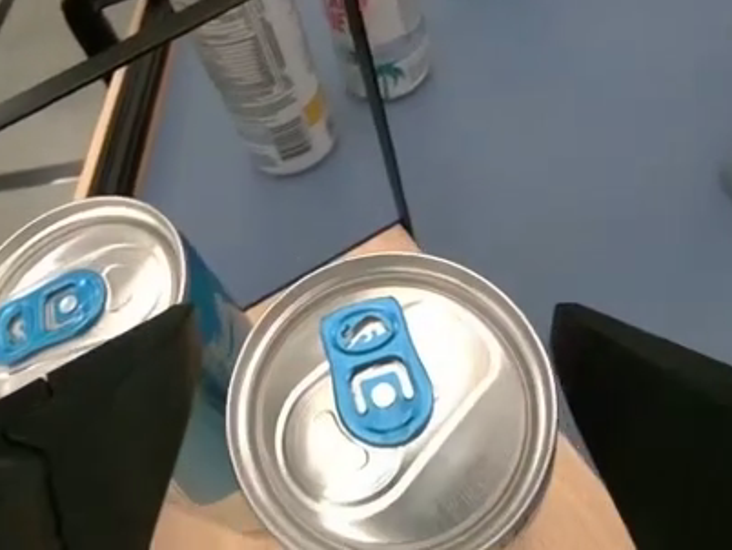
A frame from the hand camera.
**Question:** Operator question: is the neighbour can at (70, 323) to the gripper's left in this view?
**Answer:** yep

